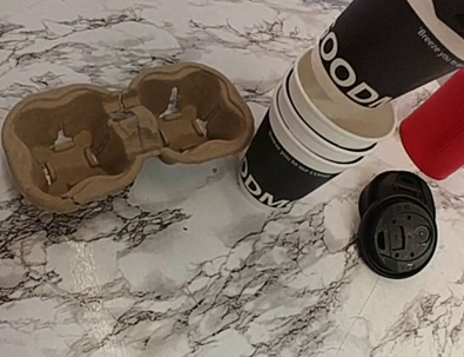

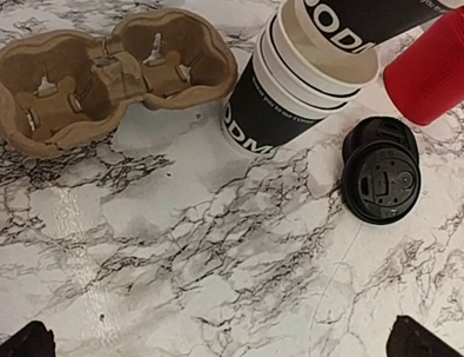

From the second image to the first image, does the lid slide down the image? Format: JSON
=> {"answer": "yes"}
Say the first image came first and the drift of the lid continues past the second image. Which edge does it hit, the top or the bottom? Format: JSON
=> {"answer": "the top"}
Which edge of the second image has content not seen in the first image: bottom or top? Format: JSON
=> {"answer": "bottom"}
